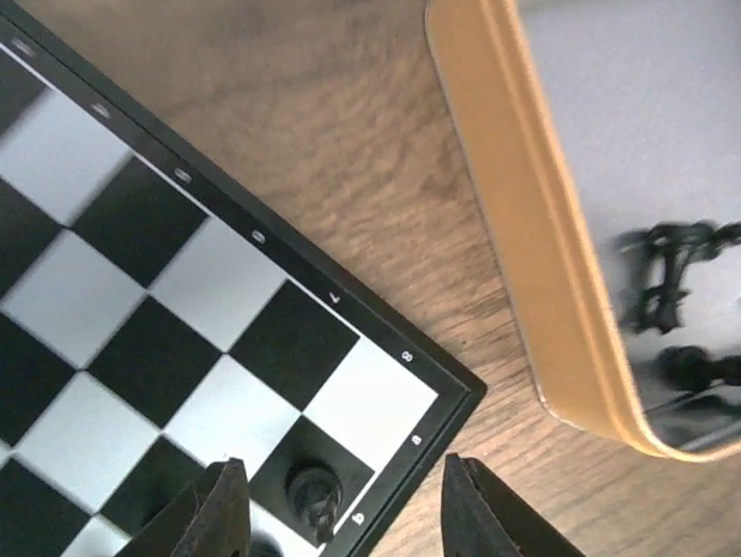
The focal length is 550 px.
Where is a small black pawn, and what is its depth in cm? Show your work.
Pixel: (314, 491)
Opposite edges: (297, 472), (336, 521)
Size in the image = √((336 − 297)² + (521 − 472)²) = 63 px
True size ≈ 2.1 cm
Distance from the camera = focal length × true size ÷ size in the image = 550 × 2.1 ÷ 63 = 18.3 cm
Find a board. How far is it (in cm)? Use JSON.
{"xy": [110, 327], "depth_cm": 17.4}
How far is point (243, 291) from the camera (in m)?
0.180
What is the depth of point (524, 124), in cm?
16.1
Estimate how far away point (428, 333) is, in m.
0.205
